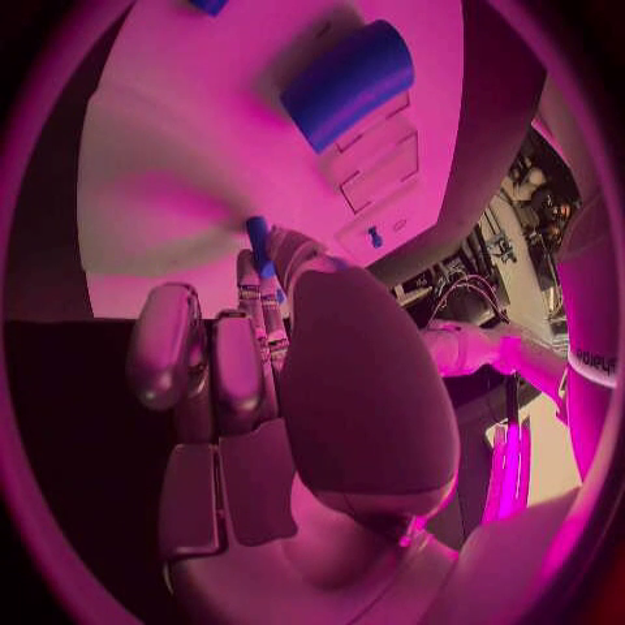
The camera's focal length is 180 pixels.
**Question:** Depth to the spot at [378, 261], please. Reply in plain English.
**Answer:** About 32.8 cm from the camera.

**Question:** Could you tell me how far apart the spot at [238, 203] and the spot at [208, 298] really are? Reply in plain English.
**Answer:** Close to 12.8 cm.

**Question:** Depth of the spot at [238, 203] from the viewer? Reply in plain English.
**Answer:** Roughly 11.2 cm.

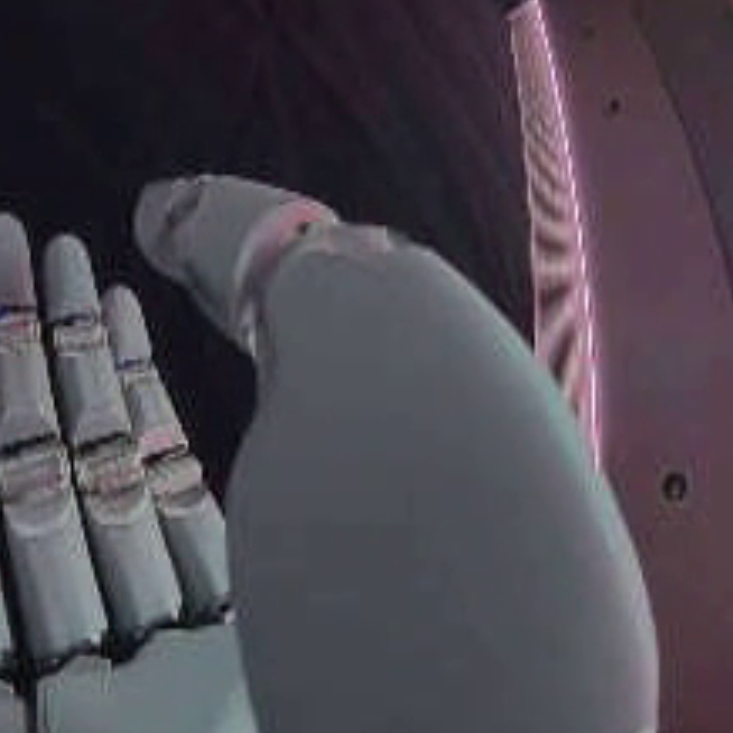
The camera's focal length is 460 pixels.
**Question:** Depth to the spot at [536, 75], please. Reply in plain English.
**Answer:** About 240.6 cm from the camera.

**Question:** Could you tell me how far apart the spot at [536, 75] and the spot at [600, 159] really are? Reply in plain English.
**Answer:** Close to 68.9 cm.

**Question:** Depth of the spot at [596, 274] from the viewer? Reply in plain English.
**Answer:** Roughly 192.4 cm.

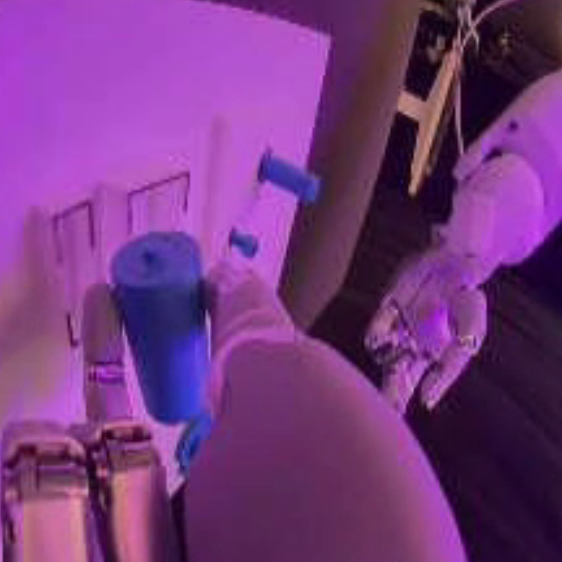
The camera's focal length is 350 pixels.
**Question:** Depth to the spot at [29, 27], please. Reply in plain English.
**Answer:** About 9.2 cm from the camera.

**Question:** Could you tell me how far apart the spot at [235, 24] and the spot at [147, 27] really are? Reply in plain English.
**Answer:** Close to 6.8 cm.

**Question:** Depth of the spot at [235, 24] from the viewer? Reply in plain English.
**Answer:** Roughly 19.1 cm.

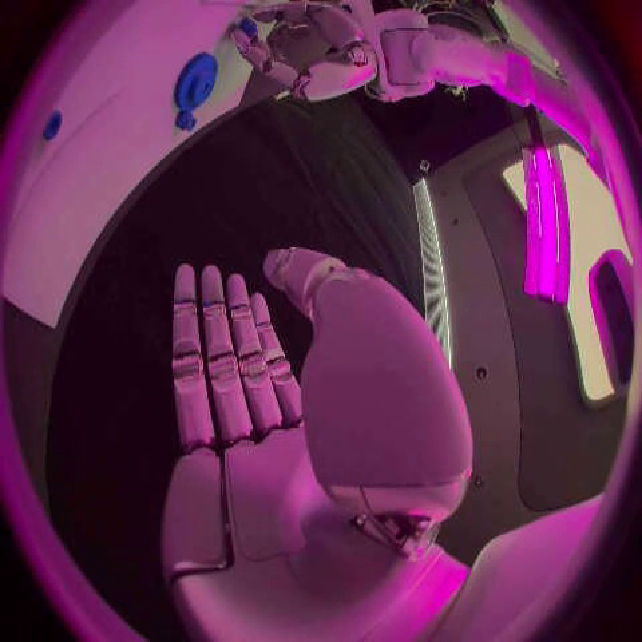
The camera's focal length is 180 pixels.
**Question:** Depth to the spot at [466, 318], please. Reply in plain English.
**Answer:** About 142.4 cm from the camera.

**Question:** Could you tell me how far apart the spot at [466, 318] and the spot at [409, 203] really are? Reply in plain English.
**Answer:** Close to 146.1 cm.

**Question:** Depth of the spot at [403, 236] from the viewer? Reply in plain English.
**Answer:** Roughly 165.4 cm.

